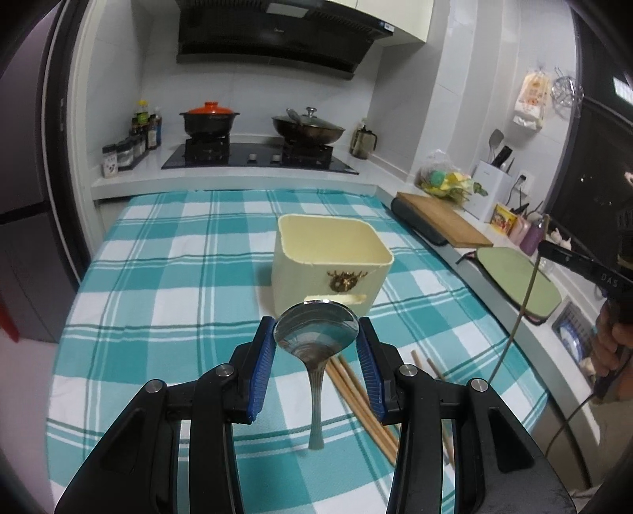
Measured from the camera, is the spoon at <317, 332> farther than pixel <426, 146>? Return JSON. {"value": false}
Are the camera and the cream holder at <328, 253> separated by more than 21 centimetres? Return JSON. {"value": true}
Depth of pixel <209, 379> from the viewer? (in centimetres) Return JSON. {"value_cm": 6.9}
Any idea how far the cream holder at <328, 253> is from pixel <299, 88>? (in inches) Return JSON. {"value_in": 41.7}
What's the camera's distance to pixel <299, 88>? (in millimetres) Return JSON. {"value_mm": 1030}
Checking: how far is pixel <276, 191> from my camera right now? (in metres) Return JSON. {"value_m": 0.757}
